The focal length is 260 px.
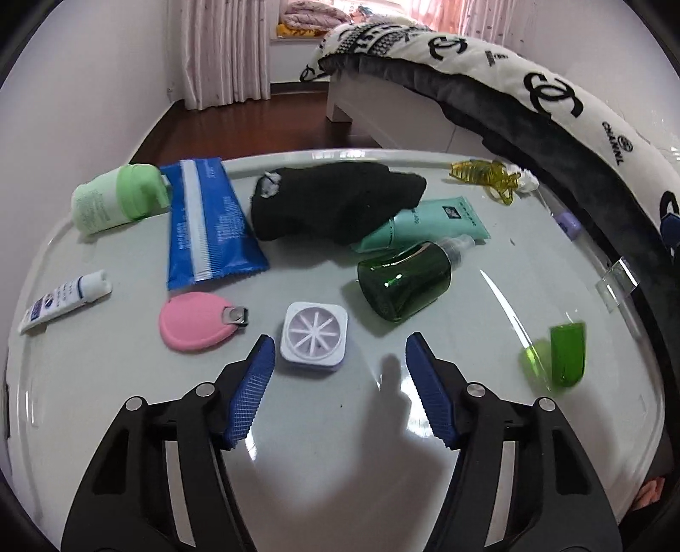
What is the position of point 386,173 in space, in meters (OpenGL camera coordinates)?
(0.028, 0.065, -0.155)

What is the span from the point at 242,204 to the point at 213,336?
0.107 meters

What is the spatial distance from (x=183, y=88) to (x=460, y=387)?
76.80 inches

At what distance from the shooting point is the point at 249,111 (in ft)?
4.239

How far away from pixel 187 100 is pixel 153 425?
6.210ft

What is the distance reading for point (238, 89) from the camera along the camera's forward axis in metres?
1.273

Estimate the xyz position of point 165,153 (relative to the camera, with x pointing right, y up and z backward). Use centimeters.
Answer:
(-87.1, 60.6, -96.7)

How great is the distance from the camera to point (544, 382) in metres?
0.122

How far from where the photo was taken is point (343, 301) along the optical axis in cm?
14.6

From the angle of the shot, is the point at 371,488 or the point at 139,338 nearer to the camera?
the point at 371,488

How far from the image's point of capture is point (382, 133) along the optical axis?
79.9 cm

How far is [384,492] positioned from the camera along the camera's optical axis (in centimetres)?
8.6

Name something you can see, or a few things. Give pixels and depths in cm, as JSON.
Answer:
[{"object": "white square case", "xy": [314, 332], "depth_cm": 11.9}]

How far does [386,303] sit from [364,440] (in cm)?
6.7

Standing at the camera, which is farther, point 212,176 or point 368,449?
point 212,176

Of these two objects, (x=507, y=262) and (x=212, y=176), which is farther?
(x=507, y=262)

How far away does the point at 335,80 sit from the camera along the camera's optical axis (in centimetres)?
100.4

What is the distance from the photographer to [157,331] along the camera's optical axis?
0.117 meters
